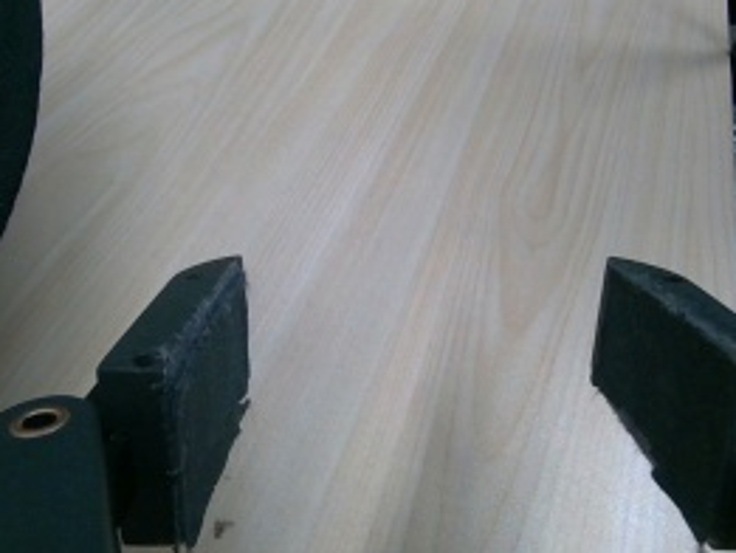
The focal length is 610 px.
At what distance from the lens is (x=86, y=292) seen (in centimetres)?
20.5

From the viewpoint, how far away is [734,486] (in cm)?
7.2

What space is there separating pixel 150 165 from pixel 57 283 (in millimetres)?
63

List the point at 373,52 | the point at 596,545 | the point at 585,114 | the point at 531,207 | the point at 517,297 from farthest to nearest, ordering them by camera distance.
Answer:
the point at 373,52 > the point at 585,114 > the point at 531,207 > the point at 517,297 > the point at 596,545

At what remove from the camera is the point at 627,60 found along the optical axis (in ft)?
0.960

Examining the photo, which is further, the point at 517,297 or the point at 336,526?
the point at 517,297

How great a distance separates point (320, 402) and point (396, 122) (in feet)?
0.440

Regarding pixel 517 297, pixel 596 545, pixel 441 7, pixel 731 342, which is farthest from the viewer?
pixel 441 7

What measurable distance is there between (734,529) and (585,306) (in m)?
0.133

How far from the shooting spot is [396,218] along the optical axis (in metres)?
0.226

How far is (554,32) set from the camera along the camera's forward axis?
12.13 inches

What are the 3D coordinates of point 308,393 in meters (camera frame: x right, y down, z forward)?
(-0.017, 0.035, 0.182)

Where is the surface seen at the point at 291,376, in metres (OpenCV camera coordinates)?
(-0.023, 0.030, 0.185)

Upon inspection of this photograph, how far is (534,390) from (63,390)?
0.459 ft

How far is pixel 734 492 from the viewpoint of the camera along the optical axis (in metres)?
0.072

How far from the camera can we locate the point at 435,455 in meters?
0.170

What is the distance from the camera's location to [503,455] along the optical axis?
170 millimetres

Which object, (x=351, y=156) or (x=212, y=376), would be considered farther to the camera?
(x=351, y=156)

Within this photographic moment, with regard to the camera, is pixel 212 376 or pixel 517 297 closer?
pixel 212 376

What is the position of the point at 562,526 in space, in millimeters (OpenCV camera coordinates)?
(50, 64, 158)

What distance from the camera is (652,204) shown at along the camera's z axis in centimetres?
23.2

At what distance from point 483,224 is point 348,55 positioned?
0.124 metres

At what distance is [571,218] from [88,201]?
0.596ft
